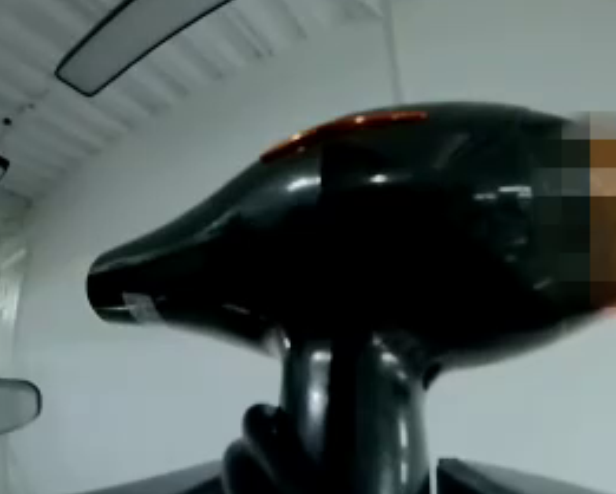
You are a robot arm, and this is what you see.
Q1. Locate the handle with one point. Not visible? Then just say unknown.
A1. (350, 410)

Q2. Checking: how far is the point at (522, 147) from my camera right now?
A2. 0.087m

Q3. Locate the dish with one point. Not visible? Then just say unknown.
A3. unknown

